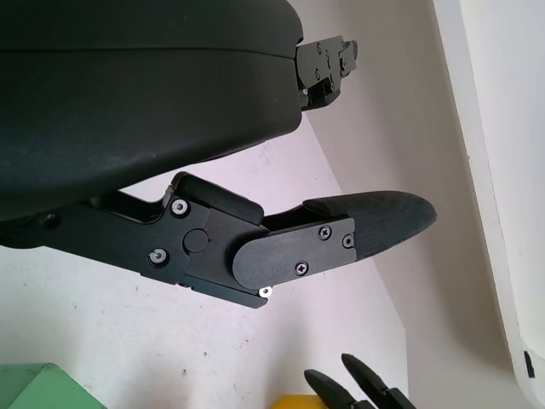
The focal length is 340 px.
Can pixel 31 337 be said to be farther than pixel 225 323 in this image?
No

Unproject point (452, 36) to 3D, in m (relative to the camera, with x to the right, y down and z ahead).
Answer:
(0.236, -0.216, 0.431)

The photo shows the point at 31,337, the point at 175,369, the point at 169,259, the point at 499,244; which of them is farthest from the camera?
the point at 499,244

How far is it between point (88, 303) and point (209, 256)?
163mm

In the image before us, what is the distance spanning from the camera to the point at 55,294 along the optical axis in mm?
186

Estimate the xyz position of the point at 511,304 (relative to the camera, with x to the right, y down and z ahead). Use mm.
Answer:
(466, 201, 644)

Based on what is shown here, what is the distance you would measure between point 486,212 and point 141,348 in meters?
0.562

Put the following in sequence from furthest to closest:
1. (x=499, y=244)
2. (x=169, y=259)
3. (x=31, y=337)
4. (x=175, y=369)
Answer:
1. (x=499, y=244)
2. (x=175, y=369)
3. (x=31, y=337)
4. (x=169, y=259)

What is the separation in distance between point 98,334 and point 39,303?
0.040 metres

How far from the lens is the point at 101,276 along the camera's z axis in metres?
0.212

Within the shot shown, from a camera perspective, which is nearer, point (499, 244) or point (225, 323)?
point (225, 323)

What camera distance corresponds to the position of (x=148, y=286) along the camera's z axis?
242 mm

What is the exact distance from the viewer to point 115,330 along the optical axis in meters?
0.212

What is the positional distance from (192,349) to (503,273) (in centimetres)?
60.0

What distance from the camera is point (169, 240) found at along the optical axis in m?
0.074

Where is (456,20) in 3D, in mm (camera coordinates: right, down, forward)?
(235, -231, 420)

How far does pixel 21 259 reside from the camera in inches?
6.93

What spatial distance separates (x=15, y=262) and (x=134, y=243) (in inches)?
5.80

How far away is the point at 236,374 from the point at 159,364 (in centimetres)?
9.1

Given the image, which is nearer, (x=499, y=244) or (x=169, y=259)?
(x=169, y=259)

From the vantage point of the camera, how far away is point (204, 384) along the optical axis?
265 millimetres

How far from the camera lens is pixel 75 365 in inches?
7.32

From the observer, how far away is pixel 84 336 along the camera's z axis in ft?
0.637
